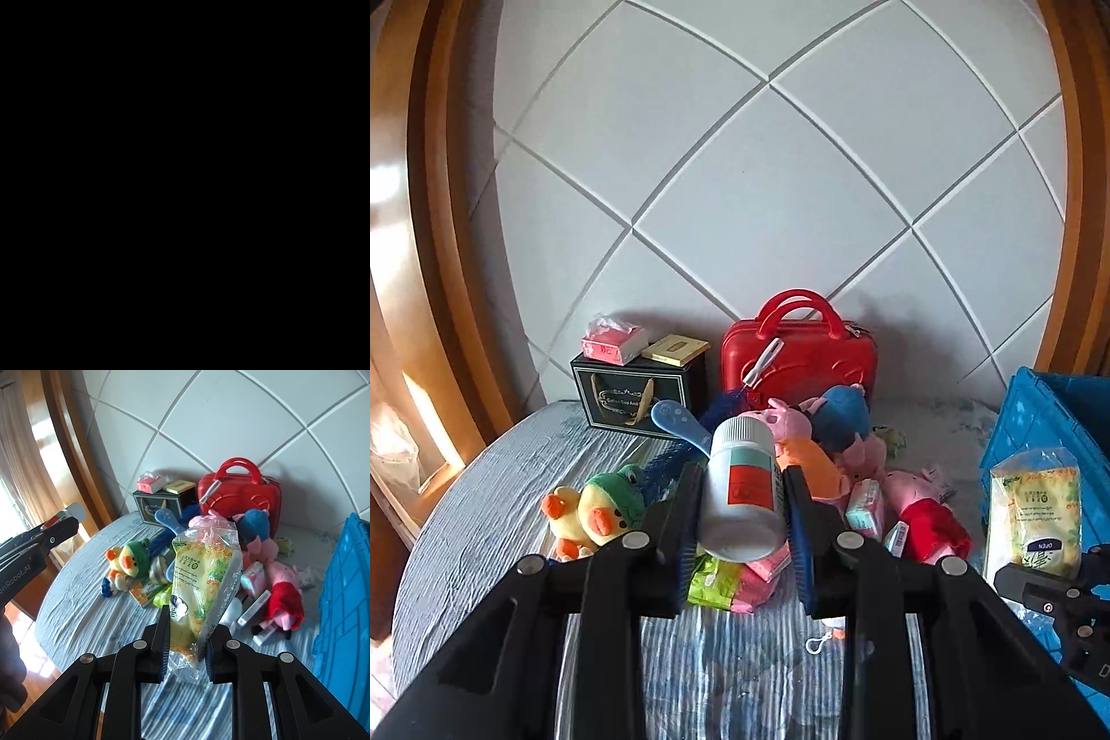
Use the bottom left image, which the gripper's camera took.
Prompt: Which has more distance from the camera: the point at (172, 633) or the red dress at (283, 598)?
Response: The red dress at (283, 598).

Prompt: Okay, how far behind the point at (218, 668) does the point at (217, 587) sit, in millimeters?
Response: 25 millimetres.

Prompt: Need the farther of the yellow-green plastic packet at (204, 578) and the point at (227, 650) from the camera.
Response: The yellow-green plastic packet at (204, 578).

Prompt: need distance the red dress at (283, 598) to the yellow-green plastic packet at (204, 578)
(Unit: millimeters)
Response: 342 millimetres.

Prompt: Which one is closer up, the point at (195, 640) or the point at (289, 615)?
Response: The point at (195, 640).

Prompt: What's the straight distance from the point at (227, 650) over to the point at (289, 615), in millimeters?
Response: 343 millimetres.

